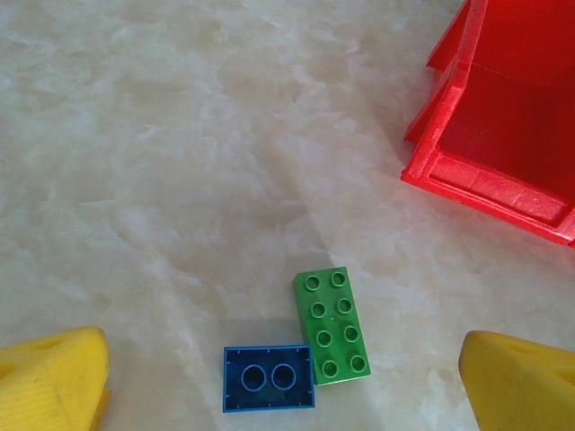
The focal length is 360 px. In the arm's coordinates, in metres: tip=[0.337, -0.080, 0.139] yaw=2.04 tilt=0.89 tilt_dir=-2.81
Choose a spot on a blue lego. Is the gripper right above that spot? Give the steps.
Blue lego: pixel (268, 377)
Going straight down, the gripper lands at: (251, 363)
Error right in the picture ≈ 0.009 m
Error up in the picture ≈ -0.007 m
Picture right, in the arm's axes = (cos(yaw), sin(yaw)) = (cos(2.04), sin(2.04)) = (-0.452, 0.892)
Picture up, in the arm's axes = (-sin(yaw), cos(yaw)) = (-0.892, -0.452)
Move = error right × picture right + error up × picture up = 0.009 × (-0.452, 0.892) + (-0.007) × (-0.892, -0.452) = (0.002, 0.011) m
New position = tip + move = (0.337, -0.080) + (0.002, 0.011) = (0.339, -0.069) m
Distance to move = √(0.002² + 0.011²) = 0.011 m
Lined up (within 0.02 m)? 0.011 < 0.02, so yes
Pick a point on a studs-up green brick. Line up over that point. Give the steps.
Studs-up green brick: pixel (326, 305)
Going straight down, the gripper lands at: (251, 363)
Error right in the picture ≈ 0.042 m
Error up in the picture ≈ 0.032 m
Picture right, in the arm's axes = (cos(yaw), sin(yaw)) = (cos(2.04), sin(2.04)) = (-0.452, 0.892)
Picture up, in the arm's axes = (-sin(yaw), cos(yaw)) = (-0.892, -0.452)
Move = error right × picture right + error up × picture up = 0.042 × (-0.452, 0.892) + 0.032 × (-0.892, -0.452) = (-0.048, 0.023) m
New position = tip + move = (0.337, -0.080) + (-0.048, 0.023) = (0.289, -0.057) m
Distance to move = √((-0.048)² + 0.023²) = 0.053 m
Lined up to begin with (within 0.02 m)? 0.053 ≥ 0.02, so no
